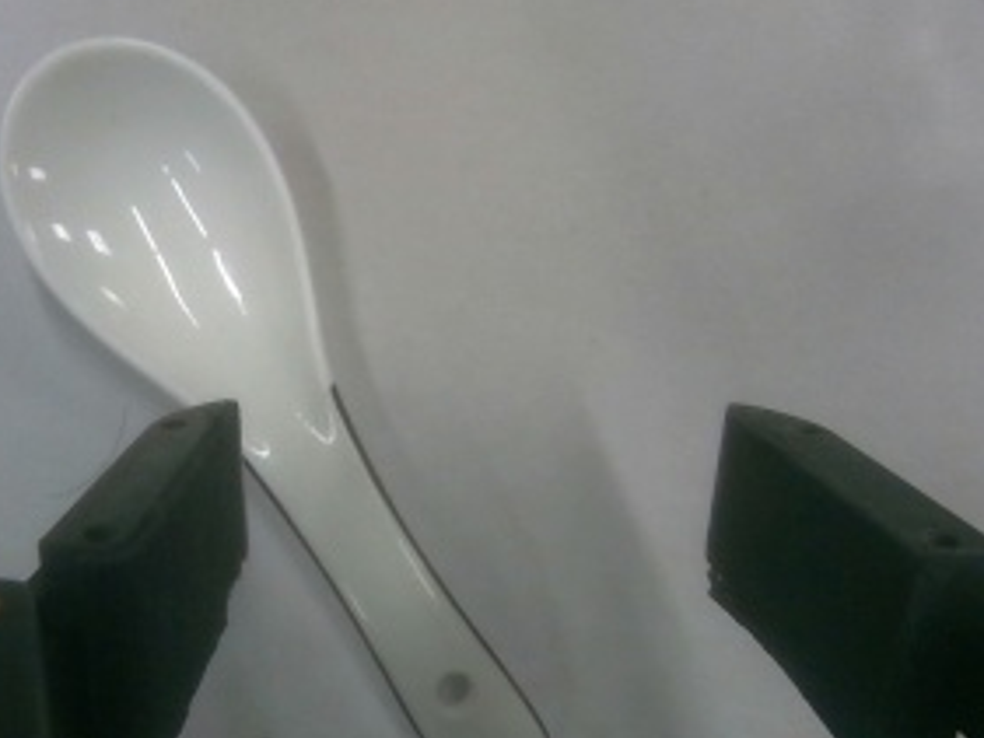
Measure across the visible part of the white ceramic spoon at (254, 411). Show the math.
Actual size ≈ 11.5 cm
Edge pixels: (72, 47), (407, 716)
Apparent size = √((407 − 72)² + (716 − 47)²) = 748 px
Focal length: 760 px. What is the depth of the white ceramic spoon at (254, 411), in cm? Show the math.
Distance = focal length × actual size / apparent size = 760 × 11.5 / 748 = 11.7 cm
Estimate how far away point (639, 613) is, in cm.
12.8
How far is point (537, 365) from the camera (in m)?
0.134
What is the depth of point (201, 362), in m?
0.123
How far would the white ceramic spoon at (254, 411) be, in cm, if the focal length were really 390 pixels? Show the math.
Distance = focal length × actual size / apparent size = 390 × 11.5 / 748 = 6.0 cm
